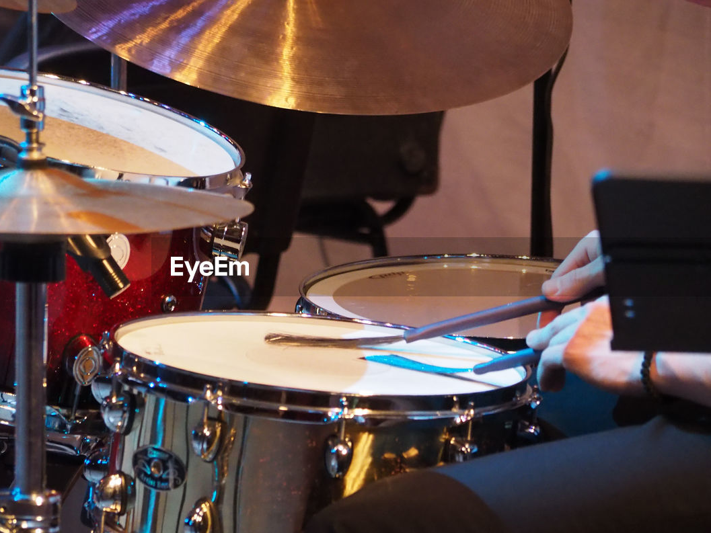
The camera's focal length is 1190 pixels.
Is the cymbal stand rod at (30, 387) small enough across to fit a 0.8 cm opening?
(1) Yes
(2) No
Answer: (2) No
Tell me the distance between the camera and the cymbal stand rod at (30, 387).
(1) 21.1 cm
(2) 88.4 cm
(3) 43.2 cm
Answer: (2) 88.4 cm
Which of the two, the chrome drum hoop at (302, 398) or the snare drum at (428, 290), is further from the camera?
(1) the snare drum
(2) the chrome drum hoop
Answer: (1) the snare drum
